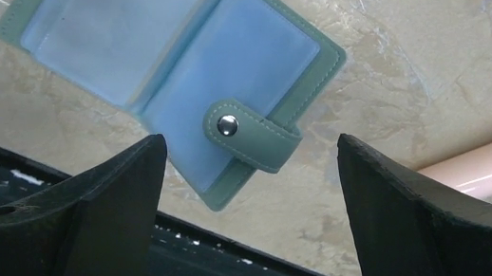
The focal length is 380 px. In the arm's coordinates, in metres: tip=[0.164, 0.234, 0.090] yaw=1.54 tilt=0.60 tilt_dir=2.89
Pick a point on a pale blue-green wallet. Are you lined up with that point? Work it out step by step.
Pale blue-green wallet: pixel (129, 6)
Going straight down, the gripper lands at: (246, 131)
Gap right in the image ~ -0.053 m
Gap up in the image ~ 0.051 m
Image right, in the arm's axes = (cos(yaw), sin(yaw)) = (cos(1.54), sin(1.54)) = (0.031, 1.000)
Image up, in the arm's axes = (-sin(yaw), cos(yaw)) = (-1.000, 0.031)
Move = gap right * image right + gap up * image up = -0.053 * (0.031, 1.000) + 0.051 * (-1.000, 0.031) = (-0.053, -0.051) m
New position = tip + move = (0.164, 0.234) + (-0.053, -0.051) = (0.111, 0.183) m
Length of the move = sqrt((-0.053)**2 + (-0.051)**2) = 0.074 m
Lined up (within 0.02 m)? 0.074 >= 0.02, so no
